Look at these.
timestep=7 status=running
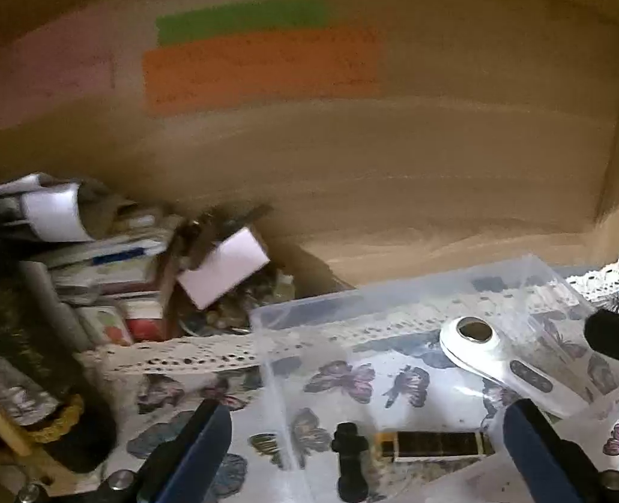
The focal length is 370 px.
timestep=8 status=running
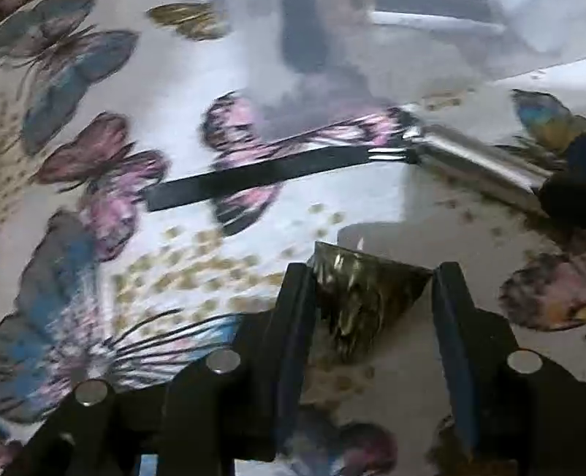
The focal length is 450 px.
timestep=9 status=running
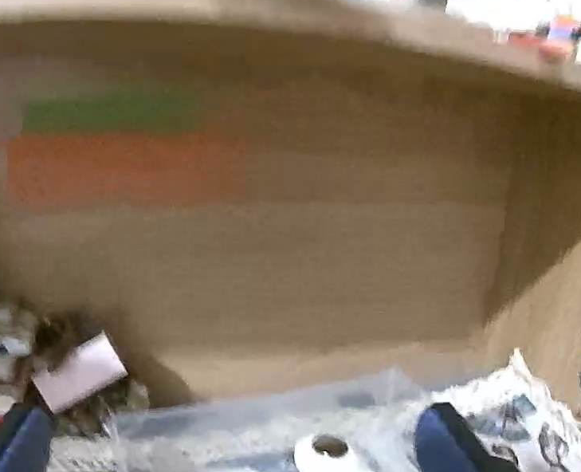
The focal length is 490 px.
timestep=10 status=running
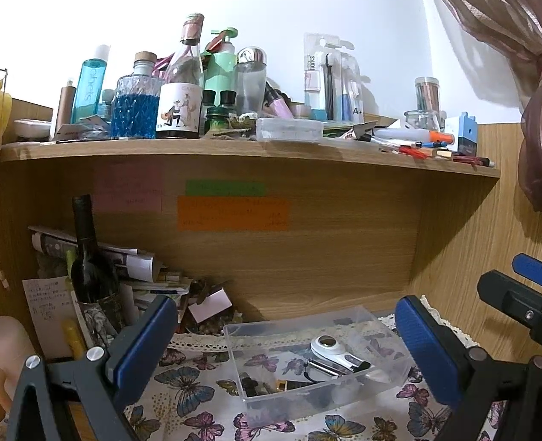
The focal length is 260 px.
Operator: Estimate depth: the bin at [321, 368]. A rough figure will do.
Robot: Approx. 14 in.
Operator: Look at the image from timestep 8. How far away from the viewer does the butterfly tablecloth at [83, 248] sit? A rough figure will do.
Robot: Approx. 5 in.
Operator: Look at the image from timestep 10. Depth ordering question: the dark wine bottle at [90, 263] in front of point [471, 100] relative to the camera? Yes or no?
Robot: Yes.
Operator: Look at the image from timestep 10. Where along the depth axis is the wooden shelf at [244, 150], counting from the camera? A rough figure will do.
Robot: Approx. 10 in.
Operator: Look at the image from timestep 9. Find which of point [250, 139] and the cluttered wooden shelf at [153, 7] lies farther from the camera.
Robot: Point [250, 139].
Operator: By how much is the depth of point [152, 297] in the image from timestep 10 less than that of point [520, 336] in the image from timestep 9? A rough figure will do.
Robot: 6 in.
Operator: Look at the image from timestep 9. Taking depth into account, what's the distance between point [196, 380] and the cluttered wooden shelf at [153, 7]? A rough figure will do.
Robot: Approx. 15 in.
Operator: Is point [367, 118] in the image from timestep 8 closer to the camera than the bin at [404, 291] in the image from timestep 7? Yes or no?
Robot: Yes.
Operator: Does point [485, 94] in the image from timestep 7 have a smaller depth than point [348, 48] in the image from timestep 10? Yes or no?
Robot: Yes.
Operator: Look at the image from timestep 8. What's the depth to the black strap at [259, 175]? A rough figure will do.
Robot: Approx. 6 in.
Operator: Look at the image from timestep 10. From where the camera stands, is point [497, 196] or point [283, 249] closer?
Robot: Point [497, 196].
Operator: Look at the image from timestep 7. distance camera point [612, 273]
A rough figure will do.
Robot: Approx. 13 in.
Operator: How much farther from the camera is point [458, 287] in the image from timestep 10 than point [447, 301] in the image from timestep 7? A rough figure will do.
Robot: 3 in.
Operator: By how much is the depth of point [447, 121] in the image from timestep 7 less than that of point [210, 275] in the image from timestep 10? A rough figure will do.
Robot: 7 in.
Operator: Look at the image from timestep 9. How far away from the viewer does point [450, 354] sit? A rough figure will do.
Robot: Approx. 23 in.
